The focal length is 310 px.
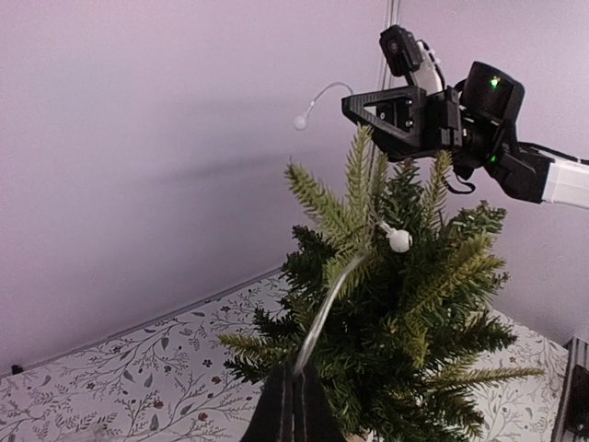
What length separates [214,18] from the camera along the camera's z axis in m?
0.444

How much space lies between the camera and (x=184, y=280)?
0.607m

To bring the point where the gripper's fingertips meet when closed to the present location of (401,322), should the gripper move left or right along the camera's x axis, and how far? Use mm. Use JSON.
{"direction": "right", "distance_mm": 72}

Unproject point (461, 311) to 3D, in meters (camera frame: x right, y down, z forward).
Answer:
(0.137, 0.076, 0.220)

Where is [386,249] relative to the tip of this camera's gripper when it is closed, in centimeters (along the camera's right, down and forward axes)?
(6.5, -3.0, 11.4)

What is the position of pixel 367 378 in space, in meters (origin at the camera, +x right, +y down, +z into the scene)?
(0.062, 0.132, 0.229)

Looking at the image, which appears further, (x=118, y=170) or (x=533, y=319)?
(x=533, y=319)

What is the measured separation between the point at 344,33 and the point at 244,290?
64.2 cm

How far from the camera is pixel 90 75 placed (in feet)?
1.160

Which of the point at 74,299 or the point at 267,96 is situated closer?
the point at 74,299

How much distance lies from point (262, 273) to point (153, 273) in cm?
28.6

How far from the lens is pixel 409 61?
281mm

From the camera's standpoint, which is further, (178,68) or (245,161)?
(245,161)

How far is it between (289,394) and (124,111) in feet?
1.537

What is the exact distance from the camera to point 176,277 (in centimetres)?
59.0

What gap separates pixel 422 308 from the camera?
0.621ft

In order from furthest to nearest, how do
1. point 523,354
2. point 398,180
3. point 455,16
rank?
1. point 455,16
2. point 523,354
3. point 398,180

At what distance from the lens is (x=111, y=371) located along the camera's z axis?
437mm

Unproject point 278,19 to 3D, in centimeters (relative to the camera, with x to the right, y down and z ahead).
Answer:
(-2.6, -37.8, 52.3)

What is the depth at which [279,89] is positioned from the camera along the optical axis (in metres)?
0.594

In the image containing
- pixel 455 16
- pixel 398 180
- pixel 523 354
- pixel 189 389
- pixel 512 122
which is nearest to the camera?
pixel 398 180

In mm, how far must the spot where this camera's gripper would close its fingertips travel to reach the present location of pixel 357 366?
141

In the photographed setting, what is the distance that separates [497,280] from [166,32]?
0.525 meters

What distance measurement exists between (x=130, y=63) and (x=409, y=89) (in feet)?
1.270

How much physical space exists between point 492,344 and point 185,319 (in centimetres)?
54.0

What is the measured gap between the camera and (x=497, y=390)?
444mm

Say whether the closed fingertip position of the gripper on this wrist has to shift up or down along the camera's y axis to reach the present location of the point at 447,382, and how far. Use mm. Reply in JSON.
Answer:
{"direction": "down", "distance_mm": 106}
